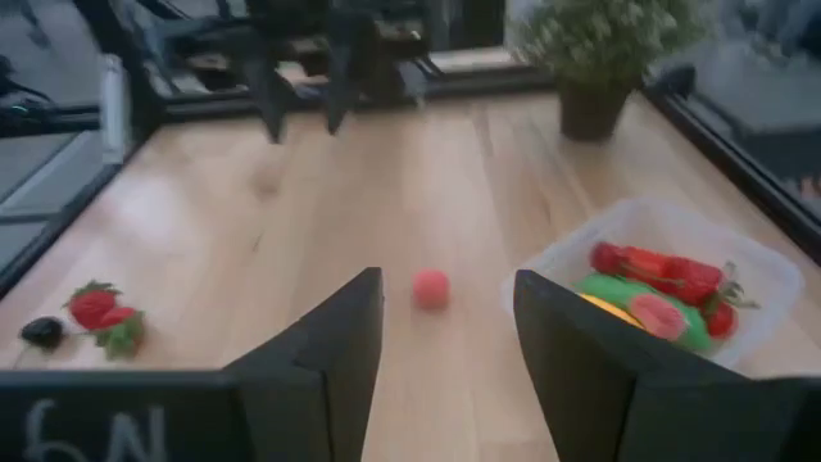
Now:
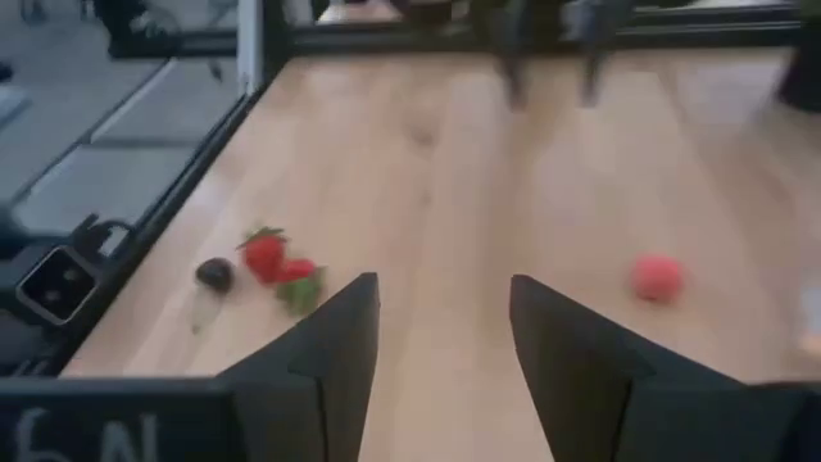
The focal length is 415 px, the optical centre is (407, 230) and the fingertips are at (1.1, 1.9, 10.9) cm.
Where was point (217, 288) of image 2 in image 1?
[45, 344]
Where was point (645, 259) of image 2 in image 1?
[423, 275]
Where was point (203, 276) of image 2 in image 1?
[28, 335]
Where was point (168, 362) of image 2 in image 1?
out of view
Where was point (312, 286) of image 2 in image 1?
[125, 331]
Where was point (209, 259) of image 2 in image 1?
[36, 319]
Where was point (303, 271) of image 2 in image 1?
[118, 318]
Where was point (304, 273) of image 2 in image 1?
[119, 320]
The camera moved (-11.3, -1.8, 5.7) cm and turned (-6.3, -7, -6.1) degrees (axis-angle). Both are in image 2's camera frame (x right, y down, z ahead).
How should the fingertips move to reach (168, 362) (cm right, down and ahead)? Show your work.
In image 1: out of view, so can't triangulate
Estimated depth ≈ 28.1 cm
Right of the camera ≈ -16.4 cm
Down from the camera ≈ 9.1 cm
From the fingertips = (right, down, depth) - fingertips = (-16.4, 9.1, 28.1) - (1.1, 1.9, 10.9) = (-17.5, 7.2, 17.2) cm
Between the fingers? no
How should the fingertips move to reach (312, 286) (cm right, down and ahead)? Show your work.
In image 1: (125, 331)
Lens distortion: small
Without the rotation = (125, 331) rotated by (6.3, 7, 6.1) degrees = (192, 253)
Disparity in x = 192 - 312 = -120 px
Pixels from centre = 192 - 407 = -215 px
Depth = (focal length * move right - pixels from centre * move ahead) / disparity = (415 * (-11.3) - (-215) * 5.7) / (-120) = (-4689.5 - (-1225.5)) / (-120) = -3464 / (-120) = 28.9 cm
Right of the camera = (x - centre x) * depth / focal length = (312 - 407) * 28.9 / 415 = -6.6 cm
Down from the camera = (y - centre y) * depth / focal length = (286 - 230) * 28.9 / 415 = 3.9 cm
From the fingertips = (right, down, depth) - fingertips = (-6.6, 3.9, 28.9) - (1.1, 1.9, 10.9) = (-7.7, 2.0, 18.0) cm
Between the fingers? no
